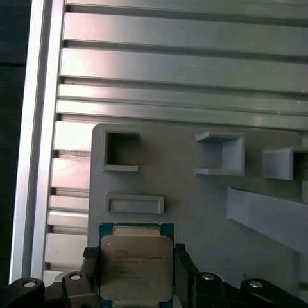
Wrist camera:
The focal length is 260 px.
Query: For this image, determine the depth of the cpu at (136, 265). I need it in millimetres.
Result: 149
Query: For this image, determine the depth of the shallow rectangular pocket at (134, 204). I need it in millimetres.
Result: 252
Query: How much does the shallow rectangular pocket at (134, 204) measure along its longest side in millimetres?
Result: 57
Query: Measure the straight-line distance from the shallow rectangular pocket at (134, 204) to the cpu at (136, 265). I need it in millimetres.
Result: 104
